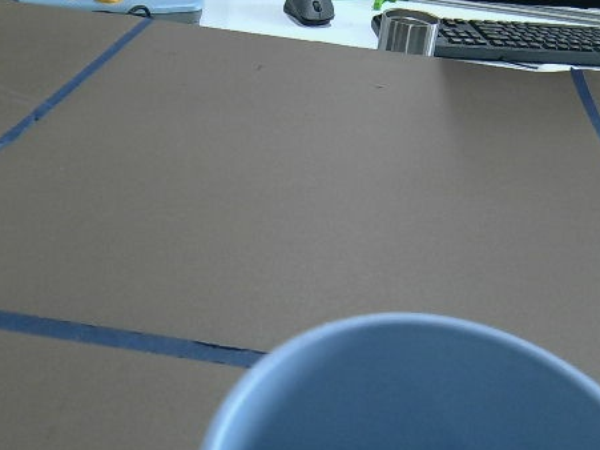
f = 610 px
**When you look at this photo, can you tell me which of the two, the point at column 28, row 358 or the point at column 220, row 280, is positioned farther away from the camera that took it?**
the point at column 220, row 280

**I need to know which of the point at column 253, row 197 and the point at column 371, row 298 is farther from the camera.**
the point at column 253, row 197

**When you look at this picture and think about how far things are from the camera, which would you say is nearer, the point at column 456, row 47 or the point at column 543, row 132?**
the point at column 543, row 132

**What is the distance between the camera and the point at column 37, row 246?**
around 30.7 cm

